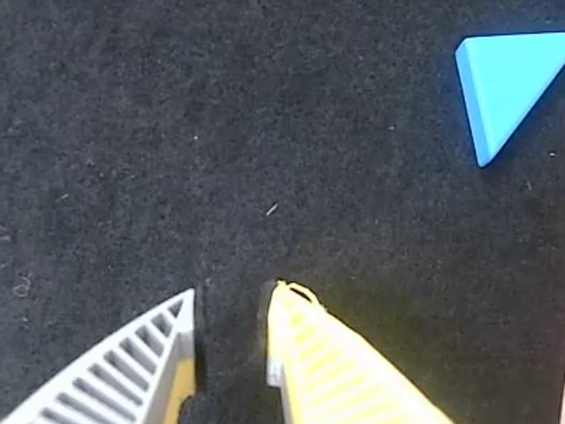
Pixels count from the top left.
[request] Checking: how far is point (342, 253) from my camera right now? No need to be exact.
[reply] 6 inches.
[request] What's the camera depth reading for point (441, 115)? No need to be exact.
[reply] 7 inches.
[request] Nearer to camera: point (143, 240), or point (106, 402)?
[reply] Point (106, 402).
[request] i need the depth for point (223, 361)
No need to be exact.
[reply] 6 inches.
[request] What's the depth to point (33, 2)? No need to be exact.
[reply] 7 inches.
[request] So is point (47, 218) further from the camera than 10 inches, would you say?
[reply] Nope.
